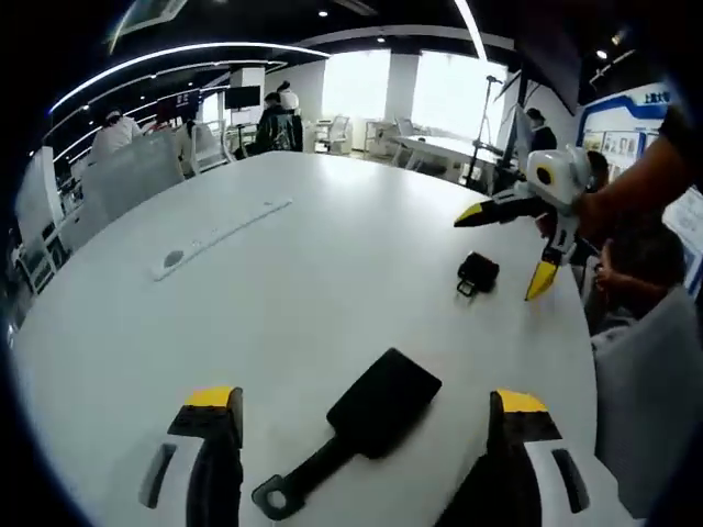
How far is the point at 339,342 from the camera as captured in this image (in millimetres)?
211

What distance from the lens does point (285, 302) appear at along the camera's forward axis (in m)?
0.242

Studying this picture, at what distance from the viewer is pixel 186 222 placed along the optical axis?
1.238 feet

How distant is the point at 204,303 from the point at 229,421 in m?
0.212

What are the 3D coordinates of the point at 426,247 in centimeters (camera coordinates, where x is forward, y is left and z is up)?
(34.7, -9.9, 4.9)

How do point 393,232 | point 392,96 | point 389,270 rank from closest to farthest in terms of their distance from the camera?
point 389,270, point 393,232, point 392,96

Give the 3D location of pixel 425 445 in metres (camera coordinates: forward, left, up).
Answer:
(0.140, -0.048, -0.127)

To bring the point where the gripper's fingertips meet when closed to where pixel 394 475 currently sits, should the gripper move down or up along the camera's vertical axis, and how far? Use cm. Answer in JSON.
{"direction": "down", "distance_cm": 8.2}

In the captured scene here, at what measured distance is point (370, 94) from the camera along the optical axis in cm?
333.5

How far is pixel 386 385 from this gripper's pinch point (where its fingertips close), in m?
0.042

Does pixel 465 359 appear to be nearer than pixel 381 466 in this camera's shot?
No

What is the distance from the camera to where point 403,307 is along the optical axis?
24.9 cm

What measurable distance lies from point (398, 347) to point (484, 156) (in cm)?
180.2

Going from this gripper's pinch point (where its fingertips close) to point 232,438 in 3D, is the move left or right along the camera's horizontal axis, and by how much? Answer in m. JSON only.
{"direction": "left", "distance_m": 0.050}

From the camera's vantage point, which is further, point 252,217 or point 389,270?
point 252,217

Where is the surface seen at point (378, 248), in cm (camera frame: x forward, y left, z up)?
(33.3, -2.3, 4.5)

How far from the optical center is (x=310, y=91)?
376.7 cm

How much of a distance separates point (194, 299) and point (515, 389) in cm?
36.9

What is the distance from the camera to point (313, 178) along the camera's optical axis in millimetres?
582

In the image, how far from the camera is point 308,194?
0.481 metres

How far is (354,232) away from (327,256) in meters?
0.077

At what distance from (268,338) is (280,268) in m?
0.107

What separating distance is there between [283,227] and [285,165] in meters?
0.487

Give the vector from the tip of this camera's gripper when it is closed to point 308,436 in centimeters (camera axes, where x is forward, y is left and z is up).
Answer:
(2.6, 4.4, -5.8)

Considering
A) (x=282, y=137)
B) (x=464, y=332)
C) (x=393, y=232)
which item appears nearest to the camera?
(x=464, y=332)

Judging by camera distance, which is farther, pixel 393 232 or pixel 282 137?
pixel 282 137

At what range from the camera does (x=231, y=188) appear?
0.526 meters
